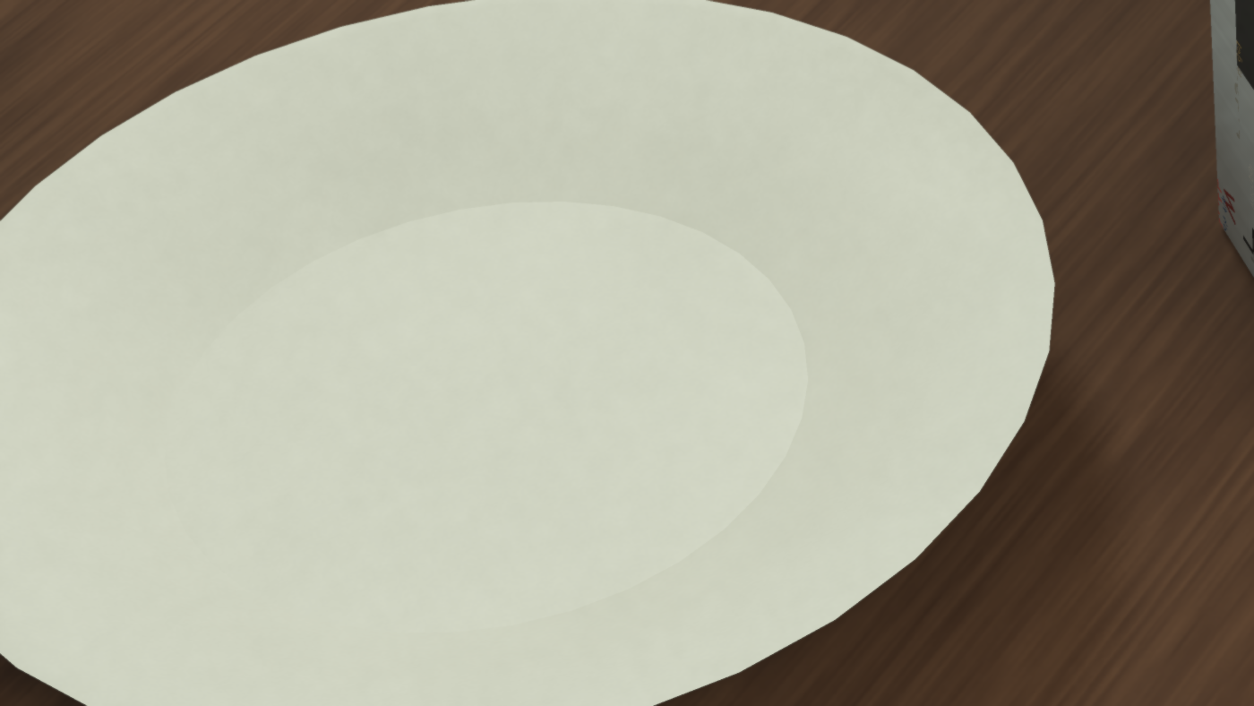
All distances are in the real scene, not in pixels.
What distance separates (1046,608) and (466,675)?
85mm

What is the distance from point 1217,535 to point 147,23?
0.814 feet

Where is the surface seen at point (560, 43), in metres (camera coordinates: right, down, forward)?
(-0.012, -0.054, 0.595)

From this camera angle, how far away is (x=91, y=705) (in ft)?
1.573

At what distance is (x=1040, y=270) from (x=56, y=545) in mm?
156

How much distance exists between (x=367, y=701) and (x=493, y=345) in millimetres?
91

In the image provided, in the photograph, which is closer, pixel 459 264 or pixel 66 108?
pixel 459 264

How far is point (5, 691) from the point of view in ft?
1.685

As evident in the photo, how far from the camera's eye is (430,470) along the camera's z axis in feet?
1.746

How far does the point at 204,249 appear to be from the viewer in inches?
22.67

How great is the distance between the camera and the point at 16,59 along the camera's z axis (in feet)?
2.120

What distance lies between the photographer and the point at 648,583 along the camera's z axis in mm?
504

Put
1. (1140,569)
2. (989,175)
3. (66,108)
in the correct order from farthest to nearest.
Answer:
1. (66,108)
2. (989,175)
3. (1140,569)

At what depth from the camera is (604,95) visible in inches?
23.15

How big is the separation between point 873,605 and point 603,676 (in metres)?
0.048

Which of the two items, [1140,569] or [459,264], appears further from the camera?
[459,264]

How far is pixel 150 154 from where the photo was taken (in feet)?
1.919

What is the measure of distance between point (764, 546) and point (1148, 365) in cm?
7.4

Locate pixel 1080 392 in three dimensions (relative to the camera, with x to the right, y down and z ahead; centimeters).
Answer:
(7.1, 0.6, 53.0)

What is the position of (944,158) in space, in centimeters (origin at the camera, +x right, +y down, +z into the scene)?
(5.1, -3.2, 55.2)

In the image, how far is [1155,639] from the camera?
48.8 cm

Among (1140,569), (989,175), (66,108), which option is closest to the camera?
(1140,569)

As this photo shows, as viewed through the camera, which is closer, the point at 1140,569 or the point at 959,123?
the point at 1140,569
